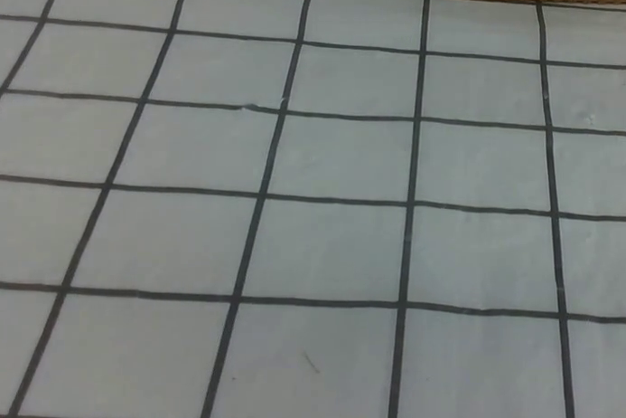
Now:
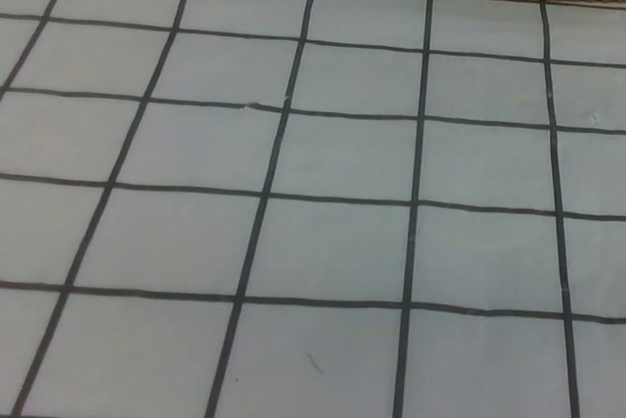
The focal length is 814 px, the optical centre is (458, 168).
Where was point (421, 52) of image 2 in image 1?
[418, 53]
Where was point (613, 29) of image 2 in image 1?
[609, 30]
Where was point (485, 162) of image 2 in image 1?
[481, 163]
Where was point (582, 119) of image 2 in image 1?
[577, 120]
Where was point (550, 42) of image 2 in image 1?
[546, 43]
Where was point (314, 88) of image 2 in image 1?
[312, 89]
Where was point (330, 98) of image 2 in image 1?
[327, 99]
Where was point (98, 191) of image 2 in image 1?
[95, 192]
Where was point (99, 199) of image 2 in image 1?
[97, 200]
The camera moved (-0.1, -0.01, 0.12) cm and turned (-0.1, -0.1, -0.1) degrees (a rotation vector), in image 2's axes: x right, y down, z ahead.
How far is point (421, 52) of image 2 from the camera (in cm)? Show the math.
Same point in image 1: (418, 53)
Lens distortion: small
Without the rotation = (418, 53) rotated by (0.1, 0.1, 0.1) degrees = (420, 51)
Parallax in x = 420 - 421 = -1 px, too small to triangulate
Estimated depth ~ 31.1 cm
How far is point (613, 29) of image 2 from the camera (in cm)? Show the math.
Same point in image 1: (609, 30)
Lens distortion: small
Without the rotation = (609, 30) rotated by (0.1, 0.1, 0.1) degrees = (611, 29)
Parallax in x = 611 - 613 = -2 px, too small to triangulate
Estimated depth ~ 33.1 cm
